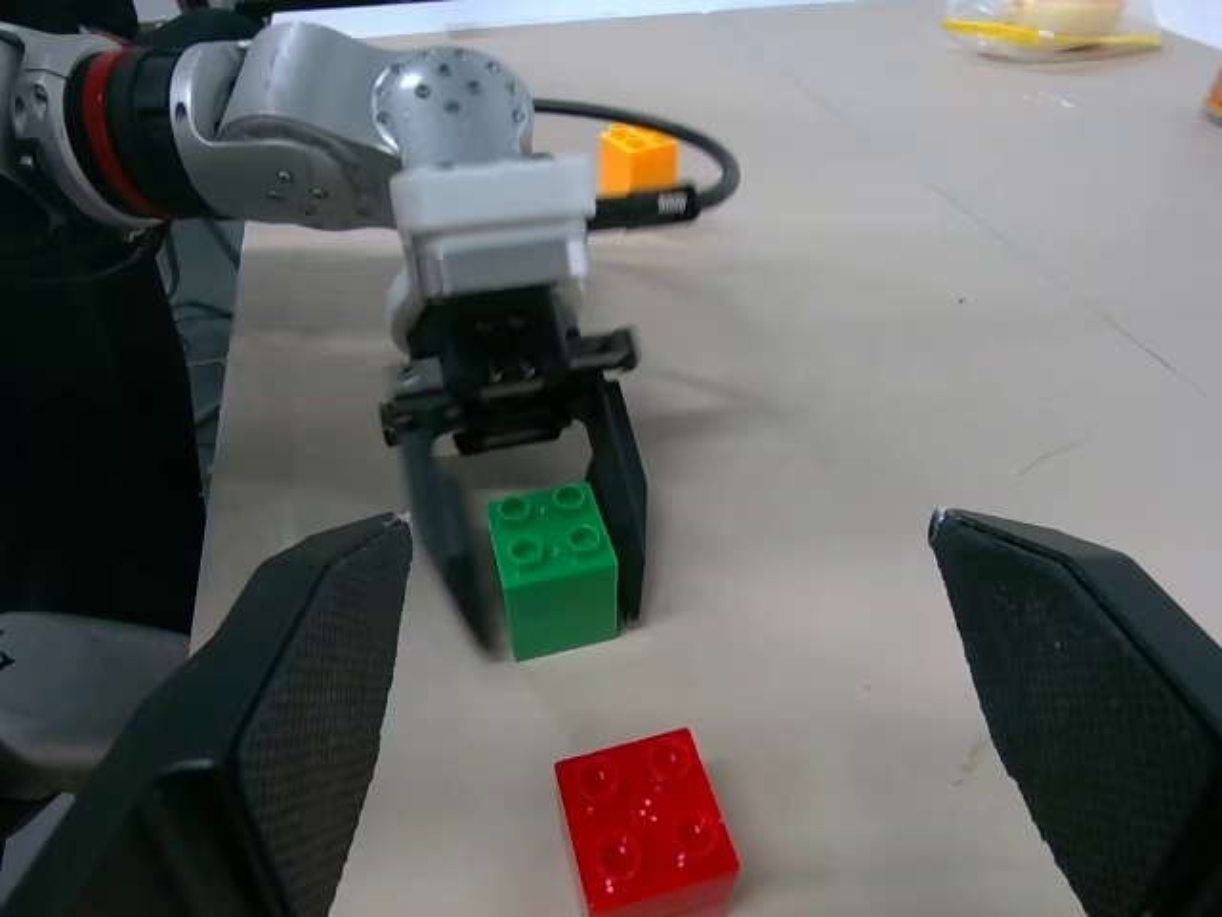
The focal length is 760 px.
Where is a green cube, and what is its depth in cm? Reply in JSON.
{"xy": [558, 564], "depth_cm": 19.5}
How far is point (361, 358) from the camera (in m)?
0.32
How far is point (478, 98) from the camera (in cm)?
24.5
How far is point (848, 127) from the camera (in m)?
0.50
